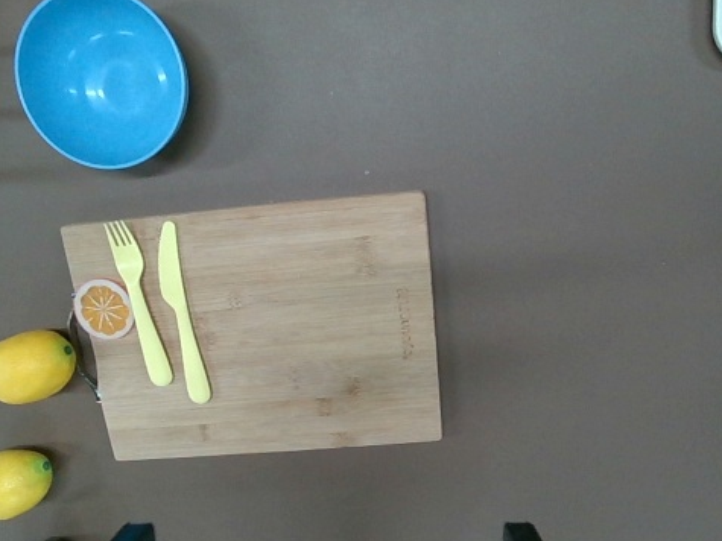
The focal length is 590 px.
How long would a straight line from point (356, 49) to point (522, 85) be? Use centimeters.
14.3 centimeters.

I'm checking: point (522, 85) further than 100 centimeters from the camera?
No.

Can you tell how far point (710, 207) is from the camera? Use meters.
0.515 meters.

